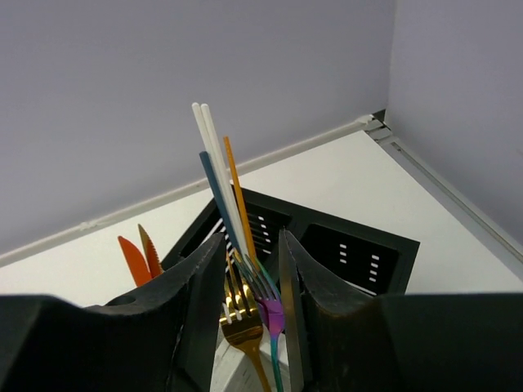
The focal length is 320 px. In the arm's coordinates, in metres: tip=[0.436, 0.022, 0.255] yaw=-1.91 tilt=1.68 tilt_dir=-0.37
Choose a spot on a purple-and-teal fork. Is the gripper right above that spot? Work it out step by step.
Purple-and-teal fork: pixel (271, 314)
Spot straight below the gripper: (311, 389)
Offset right in the picture ~ -0.007 m
Offset up in the picture ~ 0.006 m
Picture right, in the arm's axes = (cos(yaw), sin(yaw)) = (cos(-1.91), sin(-1.91)) = (-0.333, -0.943)
Picture up, in the arm's axes = (-sin(yaw), cos(yaw)) = (0.943, -0.333)
Move = offset right * picture right + offset up * picture up = -0.007 * (-0.333, -0.943) + 0.006 * (0.943, -0.333) = (0.008, 0.005) m
Target = tip + move = (0.436, 0.022) + (0.008, 0.005) = (0.444, 0.027) m
Distance to move = sqrt(0.008**2 + 0.005**2) = 0.009 m
Lined up (within 0.02 m)? 0.009 < 0.02, so yes
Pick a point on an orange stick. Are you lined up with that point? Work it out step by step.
Orange stick: pixel (236, 181)
Spot straight below the gripper: (311, 389)
Offset right in the picture ~ -0.035 m
Offset up in the picture ~ 0.136 m
Picture right, in the arm's axes = (cos(yaw), sin(yaw)) = (cos(-1.91), sin(-1.91)) = (-0.333, -0.943)
Picture up, in the arm's axes = (-sin(yaw), cos(yaw)) = (0.943, -0.333)
Move = offset right * picture right + offset up * picture up = -0.035 * (-0.333, -0.943) + 0.136 * (0.943, -0.333) = (0.140, -0.012) m
Target = tip + move = (0.436, 0.022) + (0.140, -0.012) = (0.576, 0.010) m
Distance to move = sqrt(0.140**2 + (-0.012)**2) = 0.141 m
Lined up (within 0.02 m)? 0.141 >= 0.02, so no
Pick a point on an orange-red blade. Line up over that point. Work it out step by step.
Orange-red blade: pixel (129, 255)
Spot straight below the gripper: (311, 389)
Offset right in the picture ~ -0.111 m
Offset up in the picture ~ 0.052 m
Picture right, in the arm's axes = (cos(yaw), sin(yaw)) = (cos(-1.91), sin(-1.91)) = (-0.333, -0.943)
Picture up, in the arm's axes = (-sin(yaw), cos(yaw)) = (0.943, -0.333)
Move = offset right * picture right + offset up * picture up = -0.111 * (-0.333, -0.943) + 0.052 * (0.943, -0.333) = (0.086, 0.087) m
Target = tip + move = (0.436, 0.022) + (0.086, 0.087) = (0.522, 0.109) m
Distance to move = sqrt(0.086**2 + 0.087**2) = 0.122 m
Lined up already (within 0.02 m)? 0.122 >= 0.02, so no
